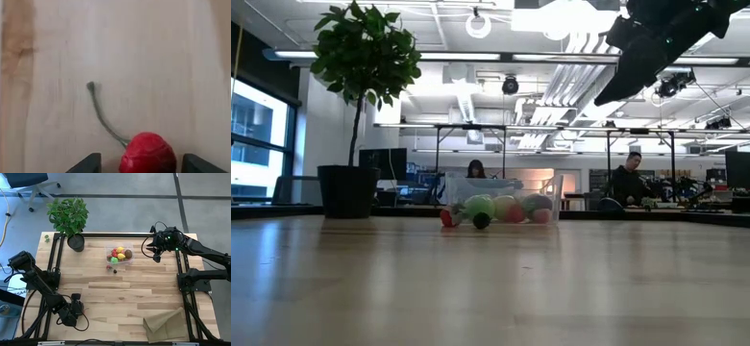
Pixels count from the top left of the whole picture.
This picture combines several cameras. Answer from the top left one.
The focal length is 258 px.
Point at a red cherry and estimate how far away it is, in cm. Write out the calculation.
Pixel: (147, 159)
Edges: (124, 154), (175, 171)
Size in pixels = sqrt((175 - 124)^2 + (171 - 154)^2) = 54 px
Physical size: about 2.2 cm
Depth = focal length * physical size / size in pixels = 258 * 2.2 / 54 = 10.5 cm
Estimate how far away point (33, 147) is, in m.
0.112
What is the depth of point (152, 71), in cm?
11.9
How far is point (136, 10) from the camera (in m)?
0.123
